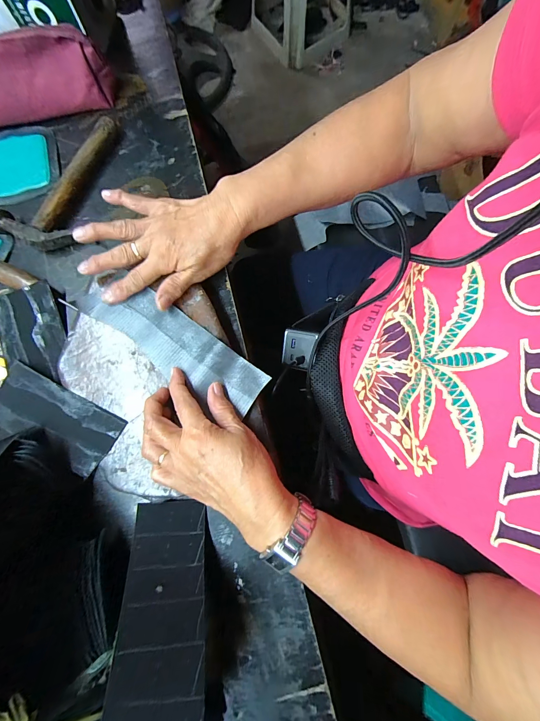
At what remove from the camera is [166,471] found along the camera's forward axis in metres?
0.269

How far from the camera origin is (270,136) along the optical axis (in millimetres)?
1283

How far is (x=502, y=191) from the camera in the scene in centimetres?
16.6

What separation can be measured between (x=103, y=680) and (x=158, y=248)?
0.358 metres

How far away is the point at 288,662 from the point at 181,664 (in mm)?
115

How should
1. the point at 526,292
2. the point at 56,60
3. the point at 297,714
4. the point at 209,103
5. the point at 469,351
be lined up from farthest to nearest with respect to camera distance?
the point at 209,103 > the point at 56,60 > the point at 297,714 > the point at 469,351 > the point at 526,292

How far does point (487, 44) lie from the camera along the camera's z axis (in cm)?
20.8

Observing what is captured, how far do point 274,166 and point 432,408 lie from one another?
25.7cm

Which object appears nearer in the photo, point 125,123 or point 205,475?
point 205,475

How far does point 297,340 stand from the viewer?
0.378 metres

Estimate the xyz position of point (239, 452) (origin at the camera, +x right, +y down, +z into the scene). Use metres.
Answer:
(-0.026, 0.077, 0.247)

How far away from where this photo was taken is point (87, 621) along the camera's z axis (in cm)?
24.4

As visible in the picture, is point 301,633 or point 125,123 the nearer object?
point 301,633

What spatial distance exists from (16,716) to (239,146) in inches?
59.96

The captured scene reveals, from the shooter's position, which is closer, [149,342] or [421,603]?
[421,603]

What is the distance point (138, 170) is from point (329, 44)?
147.3 centimetres

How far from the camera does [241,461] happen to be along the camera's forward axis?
9.58 inches

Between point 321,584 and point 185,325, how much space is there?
265 mm

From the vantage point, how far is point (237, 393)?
11.91 inches

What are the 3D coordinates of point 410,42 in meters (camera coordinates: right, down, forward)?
(0.584, -1.325, 1.266)

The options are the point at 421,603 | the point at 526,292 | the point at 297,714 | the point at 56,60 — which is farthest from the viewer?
the point at 56,60

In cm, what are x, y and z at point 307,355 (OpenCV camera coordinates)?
(4.6, -0.5, 37.4)

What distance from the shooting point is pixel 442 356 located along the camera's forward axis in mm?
197
